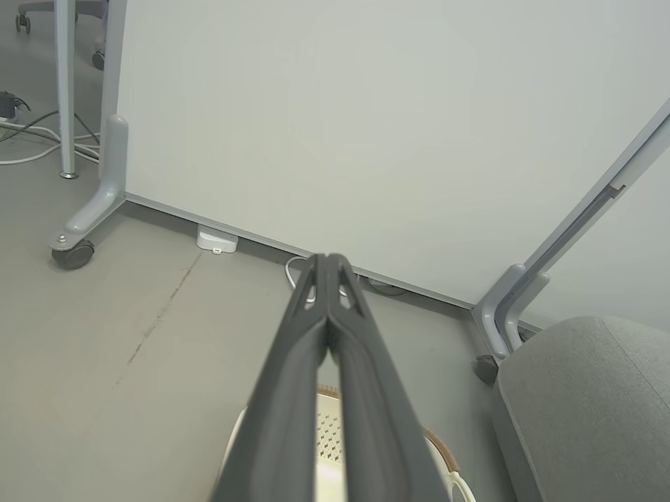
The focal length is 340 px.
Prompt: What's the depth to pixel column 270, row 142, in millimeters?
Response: 671 millimeters

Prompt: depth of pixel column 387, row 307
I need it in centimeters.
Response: 90.3 centimeters

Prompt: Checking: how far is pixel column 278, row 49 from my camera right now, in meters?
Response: 0.576 meters

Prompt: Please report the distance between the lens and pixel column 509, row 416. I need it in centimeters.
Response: 61.8 centimeters

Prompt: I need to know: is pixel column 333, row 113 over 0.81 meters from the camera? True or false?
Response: False

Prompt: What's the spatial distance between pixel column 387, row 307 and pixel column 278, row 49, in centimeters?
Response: 64.3 centimeters

